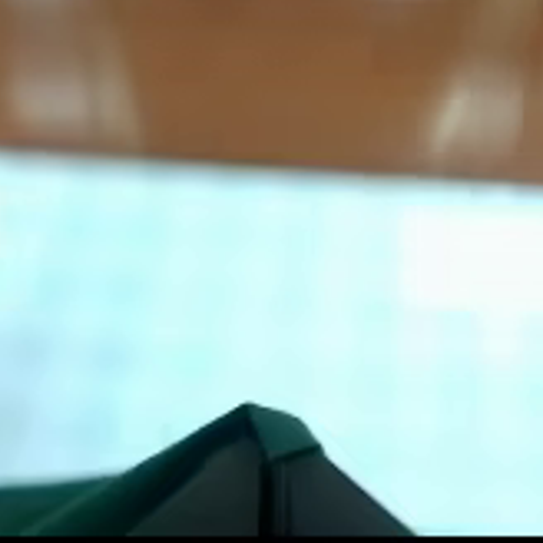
Operator: For this image, determine the depth of pixel (220, 286). I need it in m. Leave out the unit.
Robot: 0.726
Operator: Which is the more distant of pixel (425, 435) and pixel (316, 259)?
Robot: pixel (316, 259)
Operator: How far off is pixel (322, 124) from whoever took this picture, in m? Leave out the unit.
Robot: 0.758
Operator: Tell me the distance between pixel (240, 322) and pixel (316, 259). I need it in m. Leave out the unit.
Robot: 0.100
Operator: What's the camera depth reading for pixel (240, 322), in m? Leave out the unit.
Robot: 0.705
Operator: I'd like the distance from the camera to pixel (312, 359). I need it in m. Leave out the unit.
Robot: 0.682
Operator: Please tell me the depth of pixel (57, 369) as seen from the camera. I need it in m. Leave out the unit.
Robot: 0.679
